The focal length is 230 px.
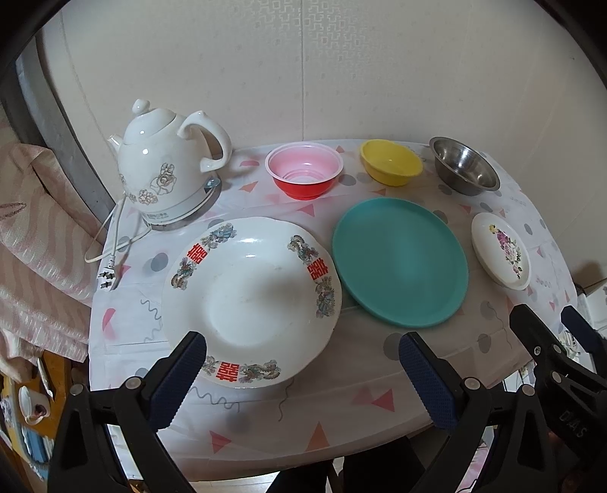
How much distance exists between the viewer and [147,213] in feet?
0.96

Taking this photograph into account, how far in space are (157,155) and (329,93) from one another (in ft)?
1.08

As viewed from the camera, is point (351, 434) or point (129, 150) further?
point (129, 150)

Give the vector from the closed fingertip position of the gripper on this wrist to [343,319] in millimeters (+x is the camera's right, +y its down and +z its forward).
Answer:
(48, 28, 118)

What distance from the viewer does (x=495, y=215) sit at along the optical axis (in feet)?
1.11

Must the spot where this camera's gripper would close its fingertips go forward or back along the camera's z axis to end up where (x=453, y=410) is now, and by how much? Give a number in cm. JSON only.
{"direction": "back", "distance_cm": 7.9}

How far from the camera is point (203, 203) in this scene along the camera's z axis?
33.0 cm

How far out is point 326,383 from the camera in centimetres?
21.3

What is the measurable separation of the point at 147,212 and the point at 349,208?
0.31 m

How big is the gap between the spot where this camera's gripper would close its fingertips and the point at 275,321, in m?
0.12

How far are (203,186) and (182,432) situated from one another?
32.9 centimetres

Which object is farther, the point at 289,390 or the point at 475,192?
the point at 475,192

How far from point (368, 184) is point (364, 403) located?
1.077ft

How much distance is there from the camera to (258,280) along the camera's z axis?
27.5 centimetres

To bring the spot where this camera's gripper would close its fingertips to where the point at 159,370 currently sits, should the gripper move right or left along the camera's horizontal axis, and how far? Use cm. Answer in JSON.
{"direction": "left", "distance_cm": 5.3}

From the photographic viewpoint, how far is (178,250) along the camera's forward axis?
11.76 inches

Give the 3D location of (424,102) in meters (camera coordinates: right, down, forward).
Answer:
(0.290, -0.375, 0.389)

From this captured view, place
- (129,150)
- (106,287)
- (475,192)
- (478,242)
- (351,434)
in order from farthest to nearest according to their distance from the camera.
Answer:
(475,192)
(478,242)
(106,287)
(129,150)
(351,434)

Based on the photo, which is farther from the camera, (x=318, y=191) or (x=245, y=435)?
(x=318, y=191)

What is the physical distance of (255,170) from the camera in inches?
15.15

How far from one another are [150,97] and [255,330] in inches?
16.43

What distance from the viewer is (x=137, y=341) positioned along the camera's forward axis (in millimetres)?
229

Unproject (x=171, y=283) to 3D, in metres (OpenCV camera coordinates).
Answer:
(-0.155, 0.025, 0.247)

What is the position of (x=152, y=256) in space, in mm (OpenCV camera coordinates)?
(-220, -10, 295)

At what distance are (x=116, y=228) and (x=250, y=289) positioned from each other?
243 mm

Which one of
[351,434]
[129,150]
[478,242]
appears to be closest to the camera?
[351,434]

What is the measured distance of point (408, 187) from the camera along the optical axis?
14.46 inches
